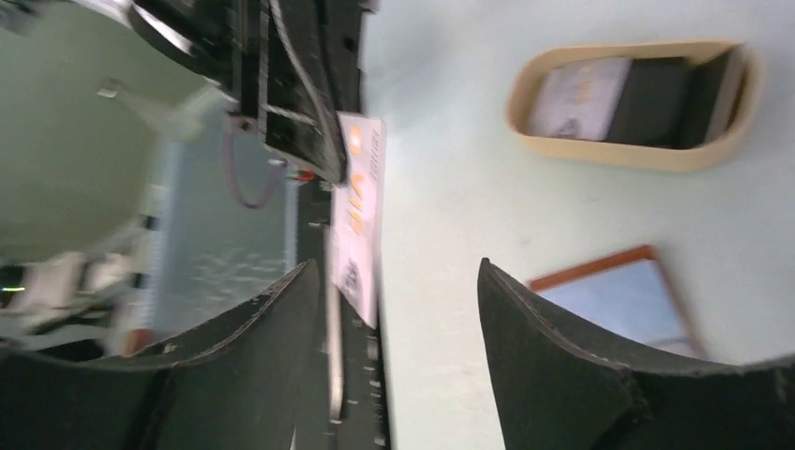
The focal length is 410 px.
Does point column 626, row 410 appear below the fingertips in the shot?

yes

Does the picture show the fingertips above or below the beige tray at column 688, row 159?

below

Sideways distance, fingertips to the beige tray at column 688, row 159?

22.1 cm to the right

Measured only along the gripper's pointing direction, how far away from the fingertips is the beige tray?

14.9 cm

